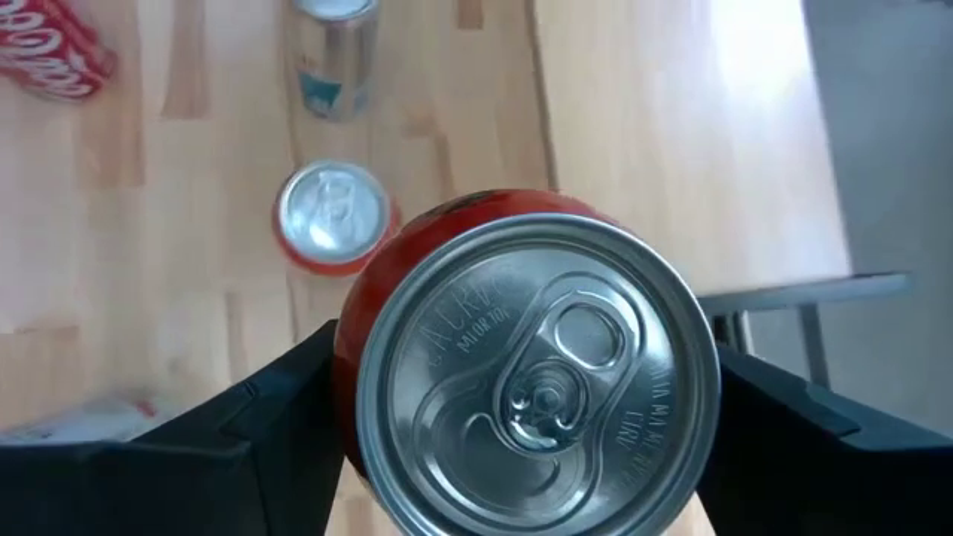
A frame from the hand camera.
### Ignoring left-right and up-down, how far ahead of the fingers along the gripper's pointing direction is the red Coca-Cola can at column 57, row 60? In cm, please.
Depth-wise, along the approach, the red Coca-Cola can at column 57, row 60 lies in front of the fingers by 21.3 cm.

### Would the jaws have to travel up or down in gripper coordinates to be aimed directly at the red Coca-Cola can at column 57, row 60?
In the tool frame, the vertical direction toward the red Coca-Cola can at column 57, row 60 is up.

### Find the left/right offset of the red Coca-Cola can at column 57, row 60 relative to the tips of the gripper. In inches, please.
For the fingers to line up with the red Coca-Cola can at column 57, row 60, the hand should shift 10.2 in left.

